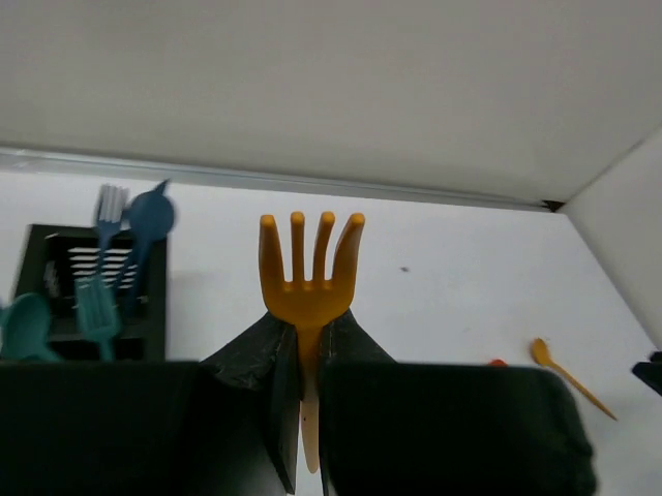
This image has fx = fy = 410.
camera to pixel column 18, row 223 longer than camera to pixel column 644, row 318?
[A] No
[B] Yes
[A]

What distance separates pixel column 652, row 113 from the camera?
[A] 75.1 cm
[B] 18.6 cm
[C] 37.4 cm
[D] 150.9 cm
[A]

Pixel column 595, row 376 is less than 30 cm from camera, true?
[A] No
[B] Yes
[A]

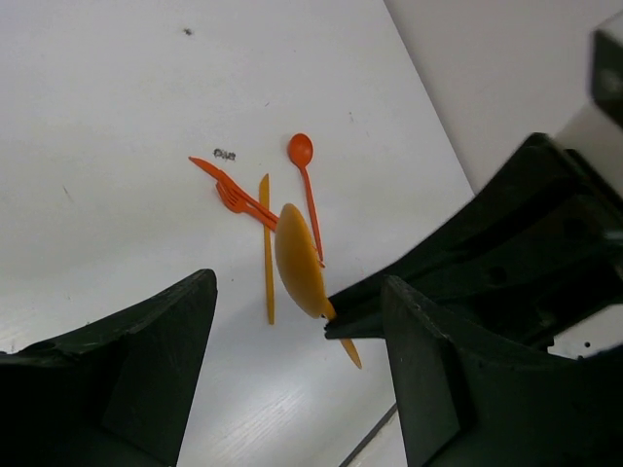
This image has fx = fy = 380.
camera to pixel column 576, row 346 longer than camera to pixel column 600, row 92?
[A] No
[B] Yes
[B]

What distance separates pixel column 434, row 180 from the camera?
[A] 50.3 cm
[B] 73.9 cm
[B]

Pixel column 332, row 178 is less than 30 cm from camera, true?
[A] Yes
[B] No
[B]

